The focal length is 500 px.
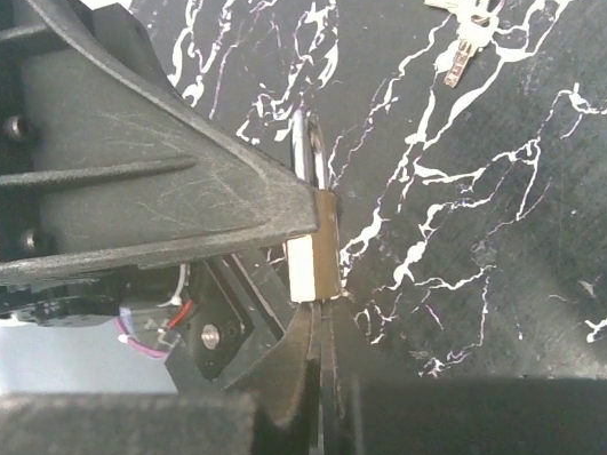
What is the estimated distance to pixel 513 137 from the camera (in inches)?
9.73

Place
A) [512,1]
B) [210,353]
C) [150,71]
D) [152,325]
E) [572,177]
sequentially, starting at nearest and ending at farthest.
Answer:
1. [150,71]
2. [572,177]
3. [512,1]
4. [210,353]
5. [152,325]

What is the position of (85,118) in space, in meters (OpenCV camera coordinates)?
(-0.057, -0.029, 0.135)

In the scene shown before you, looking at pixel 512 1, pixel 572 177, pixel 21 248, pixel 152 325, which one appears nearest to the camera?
pixel 21 248

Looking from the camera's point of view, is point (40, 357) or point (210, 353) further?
point (40, 357)

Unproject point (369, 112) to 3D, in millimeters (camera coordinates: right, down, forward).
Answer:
(42, -71, 309)

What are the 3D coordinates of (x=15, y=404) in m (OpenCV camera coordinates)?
(-0.023, 0.014, 0.041)

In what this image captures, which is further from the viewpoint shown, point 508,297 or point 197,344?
point 197,344

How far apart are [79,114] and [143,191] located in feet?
0.089

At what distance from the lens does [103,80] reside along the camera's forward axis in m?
0.135

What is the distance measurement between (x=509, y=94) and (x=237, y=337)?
0.838 feet

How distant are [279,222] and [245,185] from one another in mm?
13

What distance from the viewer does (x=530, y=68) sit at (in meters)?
0.243

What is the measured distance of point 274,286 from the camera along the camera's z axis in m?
0.365

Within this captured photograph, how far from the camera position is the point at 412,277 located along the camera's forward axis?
0.283m

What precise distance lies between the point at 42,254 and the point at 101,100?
0.141 ft

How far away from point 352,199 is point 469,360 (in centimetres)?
12.0

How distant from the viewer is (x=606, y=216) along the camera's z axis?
0.710 feet

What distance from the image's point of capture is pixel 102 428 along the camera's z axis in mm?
38

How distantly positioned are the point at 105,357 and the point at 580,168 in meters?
0.484

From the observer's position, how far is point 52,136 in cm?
13.5

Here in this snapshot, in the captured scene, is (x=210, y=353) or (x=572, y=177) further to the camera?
(x=210, y=353)

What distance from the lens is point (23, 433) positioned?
39mm
